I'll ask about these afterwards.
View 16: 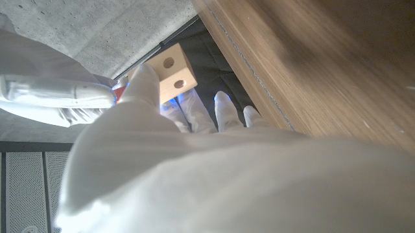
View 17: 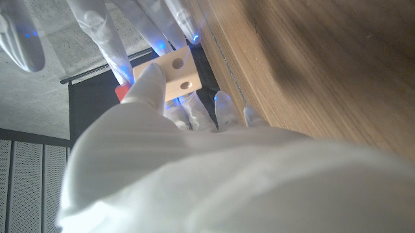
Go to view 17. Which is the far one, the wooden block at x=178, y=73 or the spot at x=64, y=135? the spot at x=64, y=135
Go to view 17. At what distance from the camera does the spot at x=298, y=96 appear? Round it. 18 centimeters
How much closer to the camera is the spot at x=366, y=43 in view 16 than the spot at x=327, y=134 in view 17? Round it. 6 centimeters
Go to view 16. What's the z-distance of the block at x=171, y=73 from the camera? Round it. 13 centimeters
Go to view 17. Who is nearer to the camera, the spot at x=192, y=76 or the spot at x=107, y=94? the spot at x=192, y=76
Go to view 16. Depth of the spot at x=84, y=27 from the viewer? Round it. 69 centimeters
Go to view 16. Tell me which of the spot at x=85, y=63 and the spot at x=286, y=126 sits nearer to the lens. the spot at x=286, y=126
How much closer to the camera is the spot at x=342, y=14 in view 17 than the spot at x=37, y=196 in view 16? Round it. 93 centimeters
